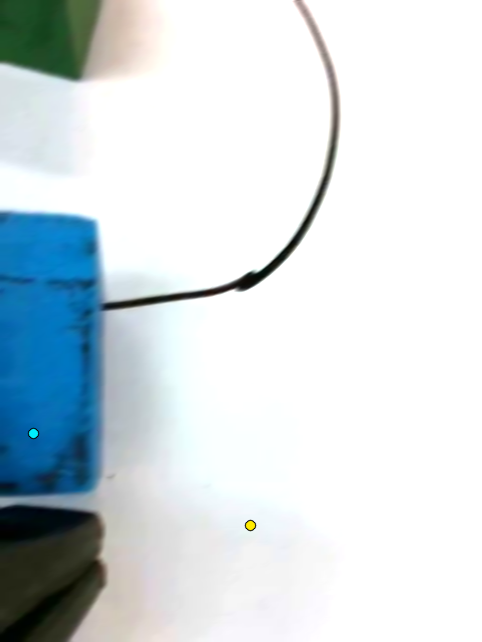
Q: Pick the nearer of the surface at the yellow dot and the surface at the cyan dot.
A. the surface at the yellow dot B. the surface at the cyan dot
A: B
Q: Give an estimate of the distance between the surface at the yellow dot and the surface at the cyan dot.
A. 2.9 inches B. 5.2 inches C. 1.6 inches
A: A
